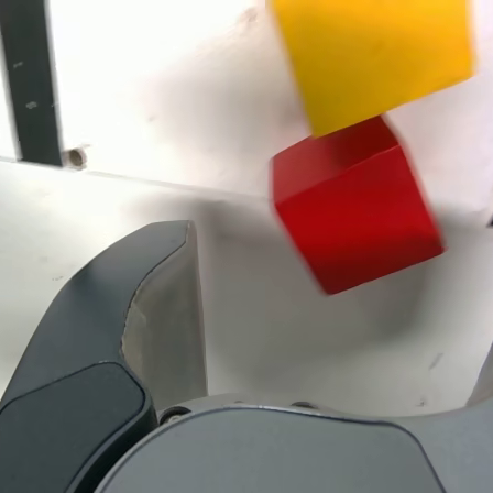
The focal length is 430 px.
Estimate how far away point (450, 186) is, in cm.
15.8
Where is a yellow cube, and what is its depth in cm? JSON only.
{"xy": [375, 55], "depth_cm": 10.2}
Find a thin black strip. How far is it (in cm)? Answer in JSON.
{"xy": [26, 77], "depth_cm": 15.9}
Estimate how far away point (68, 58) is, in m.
0.153
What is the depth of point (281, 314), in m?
0.206
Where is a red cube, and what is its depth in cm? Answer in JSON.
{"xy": [355, 205], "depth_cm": 12.5}
